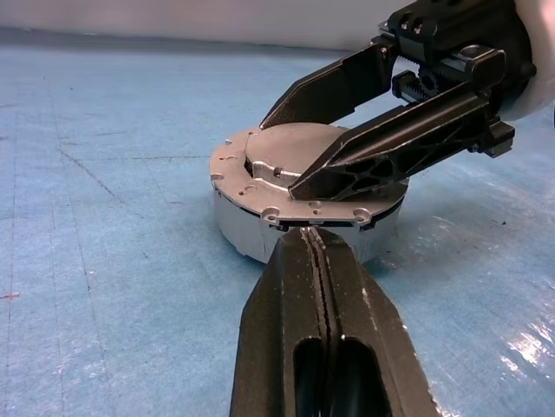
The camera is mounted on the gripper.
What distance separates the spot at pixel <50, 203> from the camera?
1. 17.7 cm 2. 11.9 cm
1

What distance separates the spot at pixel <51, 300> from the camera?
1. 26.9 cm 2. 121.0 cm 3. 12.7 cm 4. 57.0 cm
3

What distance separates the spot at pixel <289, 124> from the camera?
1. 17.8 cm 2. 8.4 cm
1

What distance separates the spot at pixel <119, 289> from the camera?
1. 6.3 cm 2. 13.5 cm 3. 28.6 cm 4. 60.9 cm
2

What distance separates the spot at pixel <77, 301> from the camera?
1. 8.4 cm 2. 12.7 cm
2

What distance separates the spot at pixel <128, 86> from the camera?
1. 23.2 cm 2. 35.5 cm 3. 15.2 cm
2

